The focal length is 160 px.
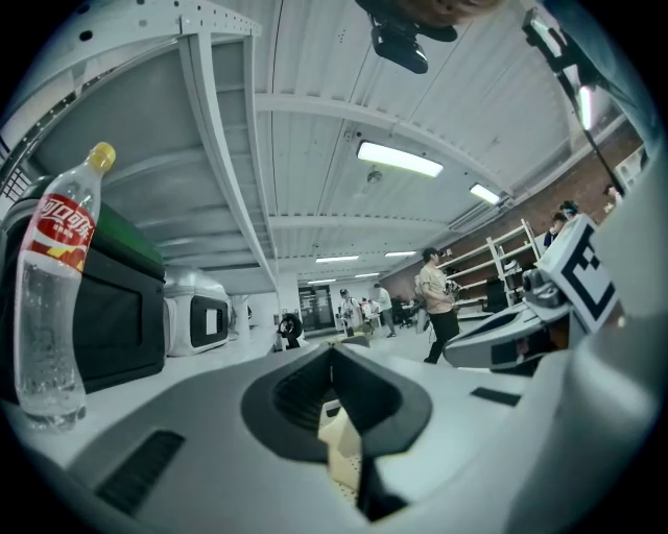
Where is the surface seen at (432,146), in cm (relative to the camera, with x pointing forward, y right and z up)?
(139.3, 116.0, 141.3)

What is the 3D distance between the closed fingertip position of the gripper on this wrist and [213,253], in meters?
0.782

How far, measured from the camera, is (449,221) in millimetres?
3759

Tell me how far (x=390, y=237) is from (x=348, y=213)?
1826 mm

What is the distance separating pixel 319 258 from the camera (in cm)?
392.9

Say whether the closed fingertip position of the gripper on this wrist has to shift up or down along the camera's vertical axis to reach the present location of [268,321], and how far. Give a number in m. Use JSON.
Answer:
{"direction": "down", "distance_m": 1.628}

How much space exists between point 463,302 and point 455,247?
1.695 meters

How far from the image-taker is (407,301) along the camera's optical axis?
191.21 inches

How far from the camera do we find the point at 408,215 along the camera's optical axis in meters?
3.264

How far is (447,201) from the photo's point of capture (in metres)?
2.863

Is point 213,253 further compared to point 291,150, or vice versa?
point 291,150

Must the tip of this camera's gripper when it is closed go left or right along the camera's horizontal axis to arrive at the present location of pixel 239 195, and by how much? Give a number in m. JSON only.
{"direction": "left", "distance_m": 0.255}

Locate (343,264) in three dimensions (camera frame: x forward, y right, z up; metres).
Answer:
(4.957, 0.337, 0.085)

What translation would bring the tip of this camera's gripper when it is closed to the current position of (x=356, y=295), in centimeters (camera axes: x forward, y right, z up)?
(509.2, 76.9, -91.0)

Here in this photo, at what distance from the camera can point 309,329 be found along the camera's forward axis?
475.6 cm

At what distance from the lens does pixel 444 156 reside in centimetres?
174.7

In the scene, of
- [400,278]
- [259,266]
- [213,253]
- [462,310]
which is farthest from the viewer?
[400,278]

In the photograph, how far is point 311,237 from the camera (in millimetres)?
3544

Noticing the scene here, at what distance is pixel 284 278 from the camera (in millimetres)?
4998

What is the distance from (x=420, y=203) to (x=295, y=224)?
8.252 feet

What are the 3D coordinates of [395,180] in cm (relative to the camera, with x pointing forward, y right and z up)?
(222.4, 97.9, 136.9)

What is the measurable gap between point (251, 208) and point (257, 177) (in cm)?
27.7

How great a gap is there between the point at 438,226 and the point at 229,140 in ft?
15.197

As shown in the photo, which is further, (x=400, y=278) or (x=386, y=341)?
(x=400, y=278)

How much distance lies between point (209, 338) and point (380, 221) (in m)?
3.358

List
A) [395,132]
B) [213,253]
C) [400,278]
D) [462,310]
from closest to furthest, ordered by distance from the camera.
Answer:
[213,253], [395,132], [462,310], [400,278]

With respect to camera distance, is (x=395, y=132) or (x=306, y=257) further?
(x=306, y=257)
